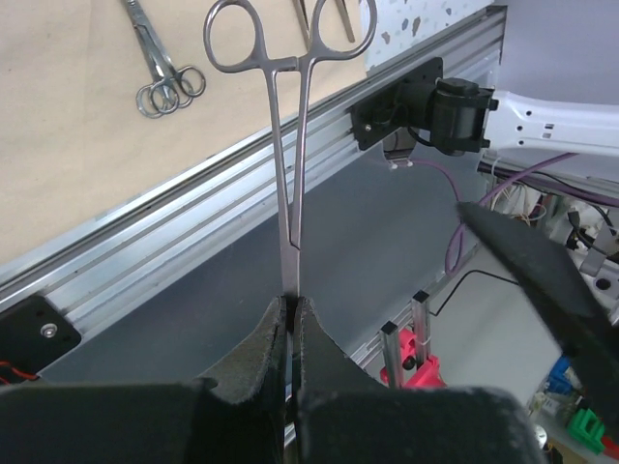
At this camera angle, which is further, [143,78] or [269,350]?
[143,78]

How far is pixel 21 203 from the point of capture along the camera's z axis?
303mm

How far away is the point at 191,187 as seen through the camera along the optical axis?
0.40 m

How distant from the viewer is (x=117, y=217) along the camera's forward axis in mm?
360

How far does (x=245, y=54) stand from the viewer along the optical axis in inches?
14.96

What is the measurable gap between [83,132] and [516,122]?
45.0 centimetres

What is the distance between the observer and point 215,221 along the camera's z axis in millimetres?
436

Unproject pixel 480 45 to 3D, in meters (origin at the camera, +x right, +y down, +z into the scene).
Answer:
(0.289, -0.333, 0.655)

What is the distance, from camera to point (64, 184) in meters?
0.32

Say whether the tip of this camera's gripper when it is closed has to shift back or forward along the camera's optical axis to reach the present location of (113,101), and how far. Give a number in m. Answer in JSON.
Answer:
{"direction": "forward", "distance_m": 0.170}

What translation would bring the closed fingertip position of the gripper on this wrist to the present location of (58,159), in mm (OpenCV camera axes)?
(-205, -87, 160)

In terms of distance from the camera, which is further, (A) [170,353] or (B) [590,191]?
(B) [590,191]

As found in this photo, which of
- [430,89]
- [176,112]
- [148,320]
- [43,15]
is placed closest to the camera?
[43,15]

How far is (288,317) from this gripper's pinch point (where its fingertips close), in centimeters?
3.1

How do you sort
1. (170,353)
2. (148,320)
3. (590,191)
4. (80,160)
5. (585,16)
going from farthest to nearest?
(590,191), (585,16), (170,353), (148,320), (80,160)

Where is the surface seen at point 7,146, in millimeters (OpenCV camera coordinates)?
(-235, -67, 283)

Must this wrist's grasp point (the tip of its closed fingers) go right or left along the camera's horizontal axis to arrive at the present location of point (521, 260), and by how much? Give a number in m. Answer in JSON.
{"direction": "right", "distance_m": 0.102}

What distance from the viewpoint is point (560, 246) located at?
0.20 m

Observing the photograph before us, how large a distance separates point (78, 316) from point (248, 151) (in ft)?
0.80

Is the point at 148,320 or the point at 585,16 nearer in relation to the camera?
the point at 148,320

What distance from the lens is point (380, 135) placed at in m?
0.56

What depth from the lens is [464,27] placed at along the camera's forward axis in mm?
616

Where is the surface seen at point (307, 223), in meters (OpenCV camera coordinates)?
(-0.013, -0.016, 0.540)

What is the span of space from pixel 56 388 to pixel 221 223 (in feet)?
1.38

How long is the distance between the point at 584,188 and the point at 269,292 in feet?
1.98

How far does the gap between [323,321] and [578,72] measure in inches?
23.96

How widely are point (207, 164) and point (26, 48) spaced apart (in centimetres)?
17.2
